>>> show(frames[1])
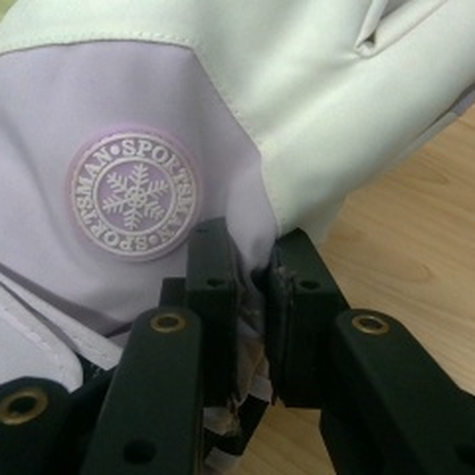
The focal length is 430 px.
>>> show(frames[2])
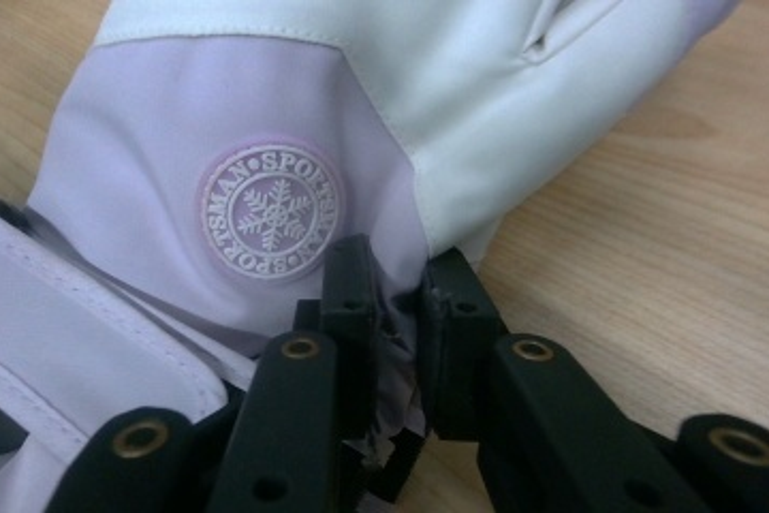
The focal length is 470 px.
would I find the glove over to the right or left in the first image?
left

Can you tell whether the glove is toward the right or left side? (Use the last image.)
left

